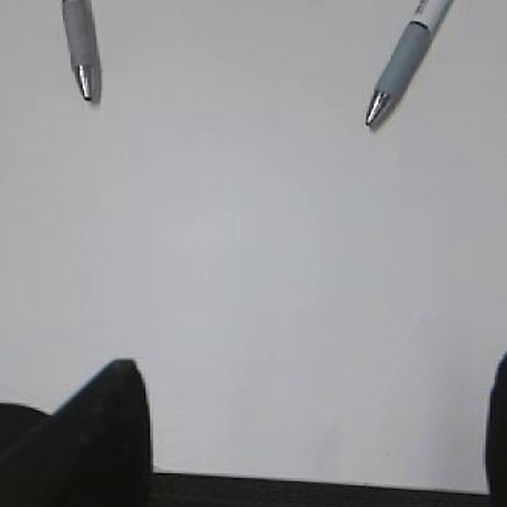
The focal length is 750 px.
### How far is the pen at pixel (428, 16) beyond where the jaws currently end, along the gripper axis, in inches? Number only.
10.4

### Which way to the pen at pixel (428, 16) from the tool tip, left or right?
right

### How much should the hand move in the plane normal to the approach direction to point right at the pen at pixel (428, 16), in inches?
right by 2.2 and up by 1.2

